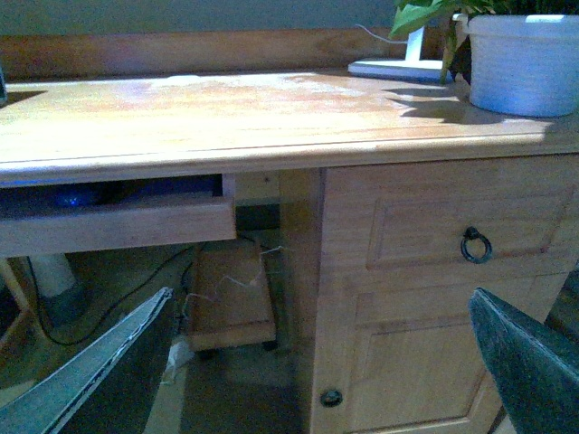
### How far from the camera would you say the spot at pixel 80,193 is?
About 37.4 centimetres.

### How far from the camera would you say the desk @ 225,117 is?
About 48.7 centimetres.

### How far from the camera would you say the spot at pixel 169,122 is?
About 46.5 centimetres.

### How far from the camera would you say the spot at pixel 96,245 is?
About 39.1 centimetres.

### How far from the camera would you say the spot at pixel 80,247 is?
About 38.9 centimetres.

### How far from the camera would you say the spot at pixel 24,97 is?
About 62.0 centimetres.

